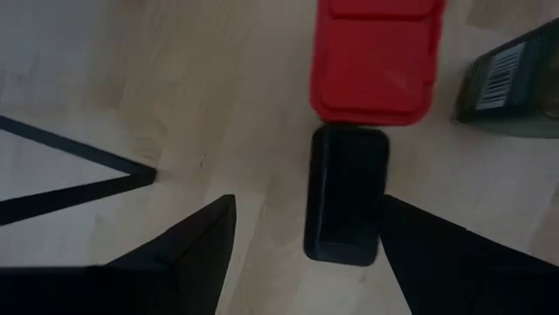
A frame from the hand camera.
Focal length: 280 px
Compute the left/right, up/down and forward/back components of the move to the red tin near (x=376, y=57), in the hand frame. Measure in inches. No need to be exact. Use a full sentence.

The three-part move needed to put the fingertips on the red tin near (x=376, y=57) is 1 inch right, 2 inches up and 1 inch forward.

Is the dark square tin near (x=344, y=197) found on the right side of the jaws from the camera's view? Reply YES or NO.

YES

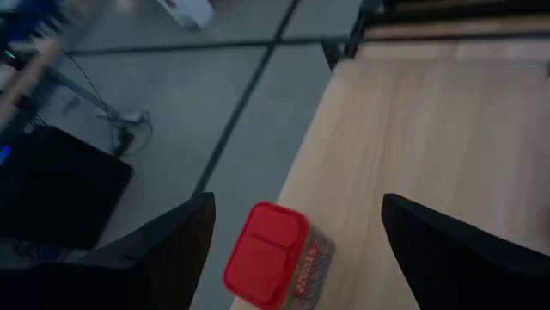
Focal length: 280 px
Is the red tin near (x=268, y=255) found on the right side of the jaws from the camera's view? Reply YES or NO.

NO

